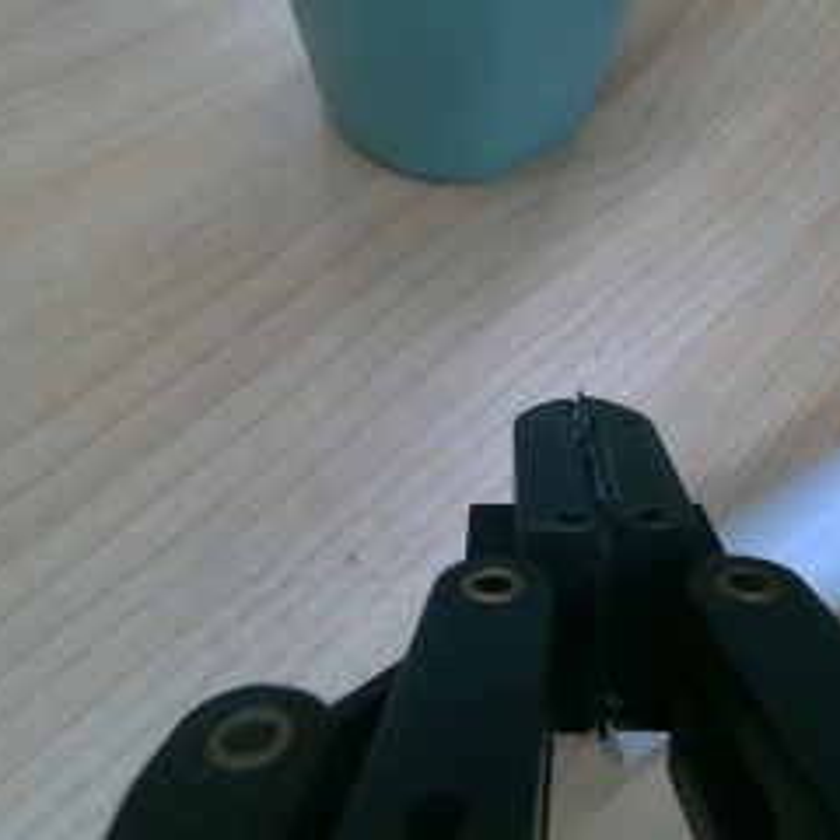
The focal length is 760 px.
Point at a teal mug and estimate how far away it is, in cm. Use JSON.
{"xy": [456, 78], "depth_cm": 15.7}
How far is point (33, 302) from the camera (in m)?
0.166
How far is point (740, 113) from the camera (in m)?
0.205
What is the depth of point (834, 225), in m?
0.192
